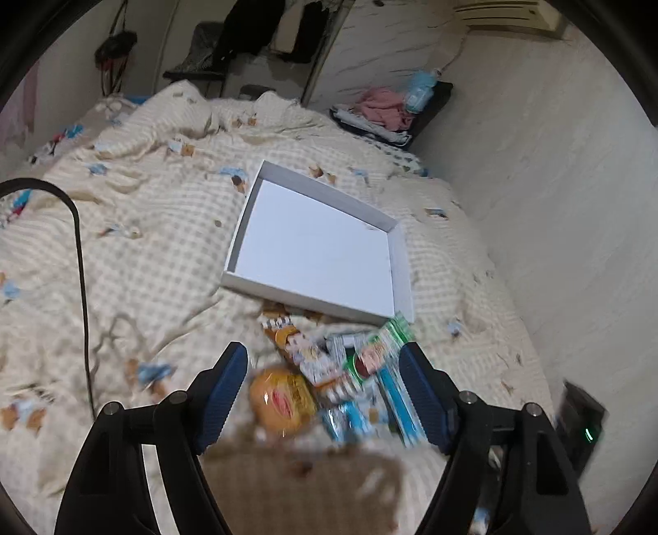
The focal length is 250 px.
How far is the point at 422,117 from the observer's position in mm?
1134

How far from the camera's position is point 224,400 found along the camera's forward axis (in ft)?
0.264

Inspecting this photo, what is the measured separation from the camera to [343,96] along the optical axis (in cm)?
147.3

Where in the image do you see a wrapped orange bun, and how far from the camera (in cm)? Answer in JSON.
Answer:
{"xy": [282, 401], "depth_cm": 19.8}

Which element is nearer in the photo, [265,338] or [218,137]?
[265,338]

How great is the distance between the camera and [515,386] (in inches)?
13.50

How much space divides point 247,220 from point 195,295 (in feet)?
0.434

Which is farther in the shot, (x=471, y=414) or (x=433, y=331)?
(x=433, y=331)

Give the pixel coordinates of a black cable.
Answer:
(80, 264)

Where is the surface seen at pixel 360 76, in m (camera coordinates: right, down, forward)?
(0.265, -1.446, 1.344)

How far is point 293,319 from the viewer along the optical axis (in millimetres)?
308

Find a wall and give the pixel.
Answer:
[576,206]

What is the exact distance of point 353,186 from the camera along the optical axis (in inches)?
17.90

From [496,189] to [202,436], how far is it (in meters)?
1.036

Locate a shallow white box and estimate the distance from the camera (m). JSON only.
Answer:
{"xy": [401, 264], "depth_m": 0.401}

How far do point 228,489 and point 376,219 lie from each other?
1.408 ft

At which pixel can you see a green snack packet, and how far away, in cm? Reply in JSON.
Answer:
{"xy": [378, 350], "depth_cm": 28.6}

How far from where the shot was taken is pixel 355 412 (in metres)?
0.228

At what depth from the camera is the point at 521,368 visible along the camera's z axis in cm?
38.9

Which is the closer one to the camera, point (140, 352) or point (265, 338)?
point (140, 352)

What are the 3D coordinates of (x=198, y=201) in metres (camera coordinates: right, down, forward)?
(-0.155, -0.099, 0.277)

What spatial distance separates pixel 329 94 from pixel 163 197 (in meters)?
1.734
